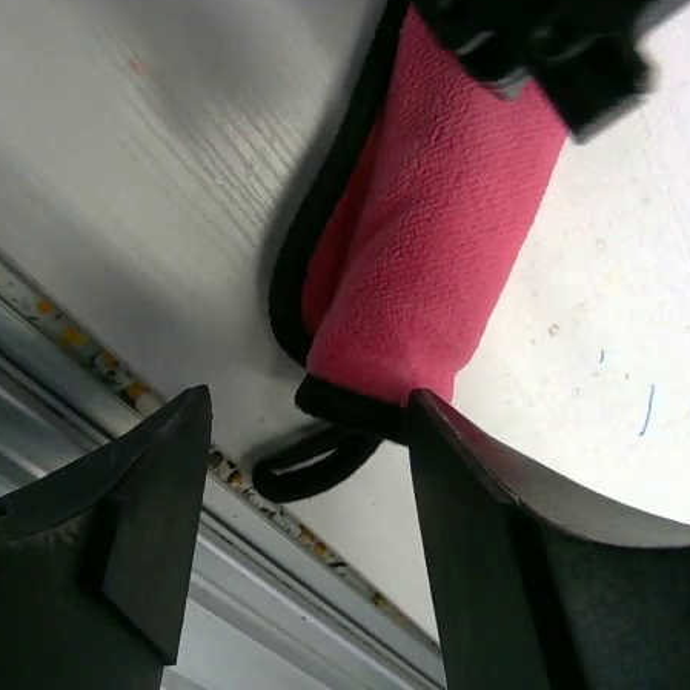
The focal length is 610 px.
1. Which side would I find the red cloth at <432, 220> on relative to my fingers, left or right?
Hmm, right.
2. What distance is the red cloth at <432, 220> from the camera at?
14.7cm from the camera.
